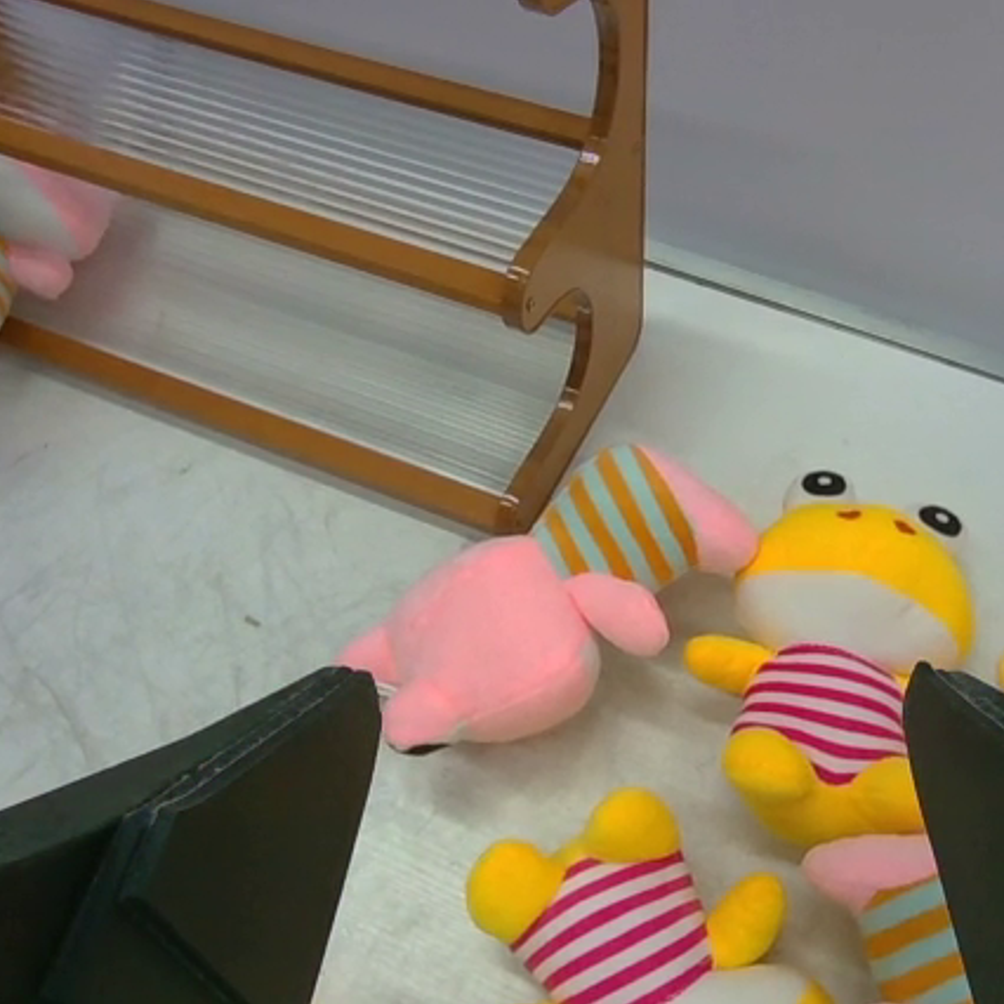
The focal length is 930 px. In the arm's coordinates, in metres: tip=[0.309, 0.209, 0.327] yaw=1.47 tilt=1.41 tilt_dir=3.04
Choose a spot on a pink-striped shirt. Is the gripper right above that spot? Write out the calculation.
Pink-striped shirt: pixel (616, 943)
Where the gripper would land: (644, 935)
Offset right in the image ≈ -0.012 m
Offset up in the image ≈ -0.003 m
Image right, in the arm's axes = (cos(yaw), sin(yaw)) = (cos(1.47), sin(1.47)) = (0.101, 0.995)
Image up, in the arm's axes = (-sin(yaw), cos(yaw)) = (-0.995, 0.101)
Move = offset right × image right + offset up × image up = -0.012 × (0.101, 0.995) + (-0.003) × (-0.995, 0.101) = (0.002, -0.012) m
New position = tip + move = (0.309, 0.209) + (0.002, -0.012) = (0.311, 0.197) m
Distance to move = √(0.002² + (-0.012)²) = 0.012 m
Lined up (within 0.02 m)? 0.012 < 0.02, so yes
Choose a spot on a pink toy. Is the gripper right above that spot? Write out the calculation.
Pink toy: pixel (486, 654)
Where the gripper would land: (644, 935)
Offset right in the image ≈ -0.071 m
Offset up in the image ≈ 0.117 m
Image right, in the arm's axes = (cos(yaw), sin(yaw)) = (cos(1.47), sin(1.47)) = (0.101, 0.995)
Image up, in the arm's axes = (-sin(yaw), cos(yaw)) = (-0.995, 0.101)
Move = offset right × image right + offset up × image up = -0.071 × (0.101, 0.995) + 0.117 × (-0.995, 0.101) = (-0.124, -0.059) m
New position = tip + move = (0.309, 0.209) + (-0.124, -0.059) = (0.185, 0.150) m
Distance to move = √((-0.124)² + (-0.059)²) = 0.137 m
Lined up (within 0.02 m)? 0.137 ≥ 0.02, so no
